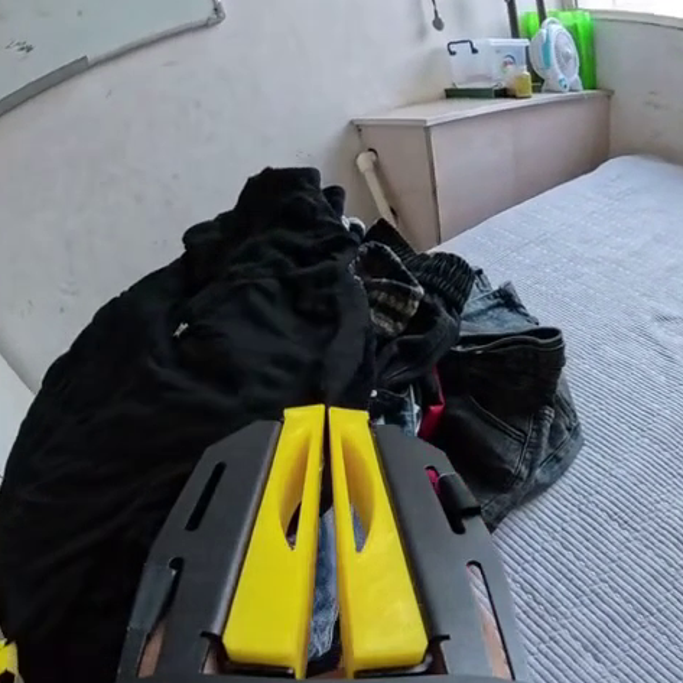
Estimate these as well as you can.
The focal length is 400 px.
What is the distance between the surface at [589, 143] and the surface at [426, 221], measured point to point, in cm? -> That's roughly 96.0 centimetres.
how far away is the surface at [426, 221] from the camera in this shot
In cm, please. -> Roughly 122.8 centimetres.
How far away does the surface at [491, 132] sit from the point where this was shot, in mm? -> Close to 1160 millimetres.
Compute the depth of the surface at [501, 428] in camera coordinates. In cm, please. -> 42.8 centimetres.
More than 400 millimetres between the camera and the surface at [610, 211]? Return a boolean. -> true
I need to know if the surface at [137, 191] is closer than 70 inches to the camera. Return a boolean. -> true
